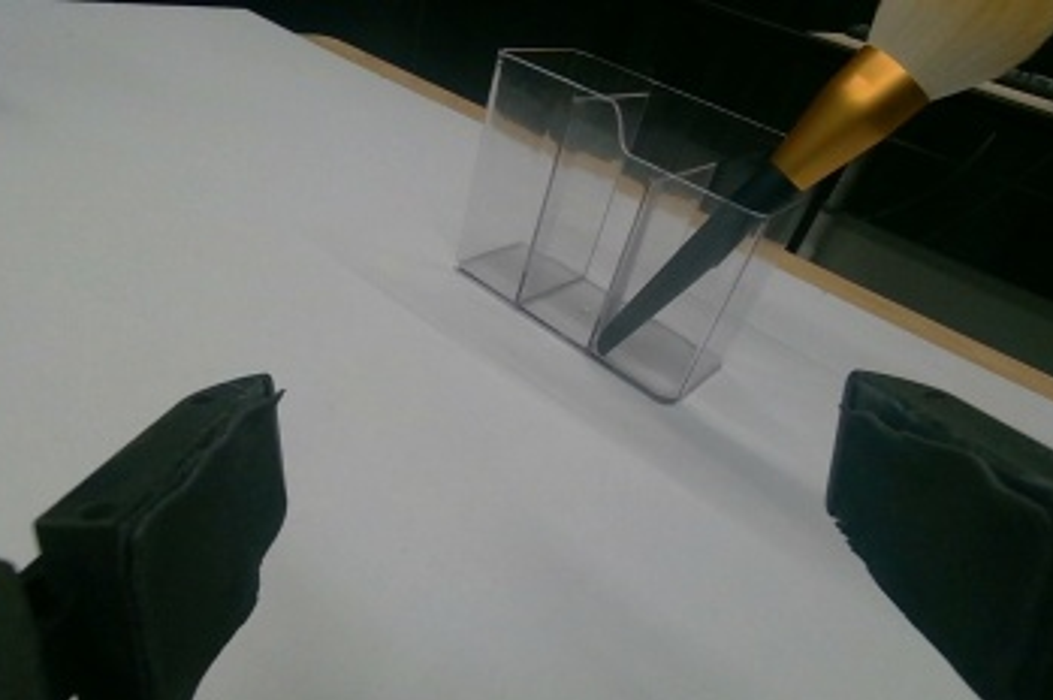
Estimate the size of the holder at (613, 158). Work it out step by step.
Physical size ~ 12.5 cm
Edge pixels: (479, 165), (754, 281)
Apparent size = sqrt((754 - 479)**2 + (281 - 165)**2) = 298 px
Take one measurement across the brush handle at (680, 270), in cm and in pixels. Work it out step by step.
Physical size ~ 9.6 cm
Edge pixels: (596, 349), (782, 177)
Apparent size = sqrt((782 - 596)**2 + (349 - 177)**2) = 253 px
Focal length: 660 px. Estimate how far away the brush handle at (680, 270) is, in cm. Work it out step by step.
Distance from the camera = focal length * physical size / apparent size = 660 * 9.6 / 253 = 25.0 cm
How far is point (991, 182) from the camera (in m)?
1.380
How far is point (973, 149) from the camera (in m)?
1.371
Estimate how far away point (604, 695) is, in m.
0.163
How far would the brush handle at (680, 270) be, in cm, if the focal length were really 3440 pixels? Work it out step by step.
Distance from the camera = focal length * physical size / apparent size = 3440 * 9.6 / 253 = 130.5 cm
